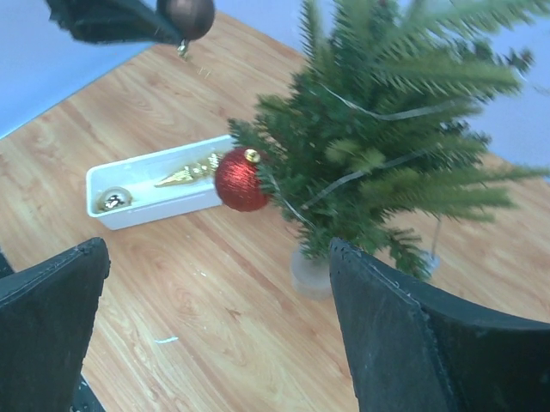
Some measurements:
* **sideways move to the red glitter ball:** 1 centimeter right
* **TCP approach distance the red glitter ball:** 13 centimeters
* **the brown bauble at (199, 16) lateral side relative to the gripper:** left
